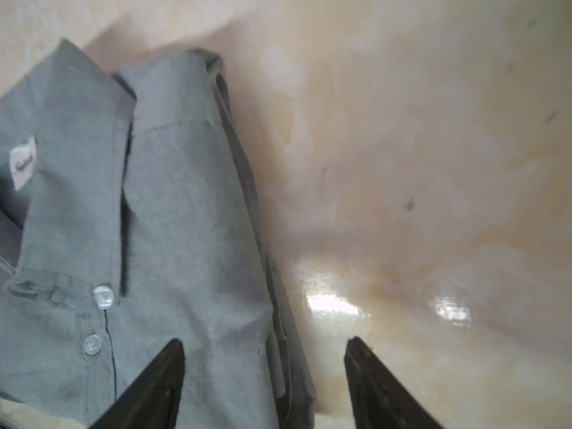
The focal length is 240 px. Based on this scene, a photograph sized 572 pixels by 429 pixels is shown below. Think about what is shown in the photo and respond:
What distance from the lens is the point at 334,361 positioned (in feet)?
0.424

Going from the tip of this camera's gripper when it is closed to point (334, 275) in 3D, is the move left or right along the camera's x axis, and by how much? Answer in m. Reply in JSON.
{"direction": "right", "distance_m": 0.034}

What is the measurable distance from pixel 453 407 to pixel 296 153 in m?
0.129

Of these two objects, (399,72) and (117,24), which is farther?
(117,24)

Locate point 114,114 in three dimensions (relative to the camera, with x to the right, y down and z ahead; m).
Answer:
(-0.078, -0.043, 0.102)

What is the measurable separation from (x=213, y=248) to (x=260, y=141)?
0.055m

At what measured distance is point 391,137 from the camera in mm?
104

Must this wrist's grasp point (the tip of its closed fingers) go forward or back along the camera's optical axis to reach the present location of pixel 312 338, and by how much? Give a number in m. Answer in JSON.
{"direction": "forward", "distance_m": 0.037}

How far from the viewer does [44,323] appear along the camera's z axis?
0.142 metres

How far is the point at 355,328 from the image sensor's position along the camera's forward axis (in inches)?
4.83

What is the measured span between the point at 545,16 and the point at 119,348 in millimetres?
227

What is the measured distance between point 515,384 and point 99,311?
20.2 centimetres

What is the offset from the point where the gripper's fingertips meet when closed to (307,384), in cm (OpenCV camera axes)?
(2.2, 3.8, 4.1)

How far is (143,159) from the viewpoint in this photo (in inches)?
3.97

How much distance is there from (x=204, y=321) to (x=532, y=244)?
13.6 cm

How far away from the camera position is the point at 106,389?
0.135 metres

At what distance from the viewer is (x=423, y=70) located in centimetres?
9.7

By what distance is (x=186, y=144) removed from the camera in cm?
9.6

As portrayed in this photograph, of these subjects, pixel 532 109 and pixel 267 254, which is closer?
pixel 532 109

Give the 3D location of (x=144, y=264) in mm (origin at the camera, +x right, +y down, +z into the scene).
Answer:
(-73, 24, 115)

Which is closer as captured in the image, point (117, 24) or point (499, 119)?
point (499, 119)

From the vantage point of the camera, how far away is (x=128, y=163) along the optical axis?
0.340 ft

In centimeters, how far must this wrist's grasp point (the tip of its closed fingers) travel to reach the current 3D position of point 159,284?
6.1

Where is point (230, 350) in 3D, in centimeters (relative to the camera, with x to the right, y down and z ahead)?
(-2.6, 5.9, 11.0)
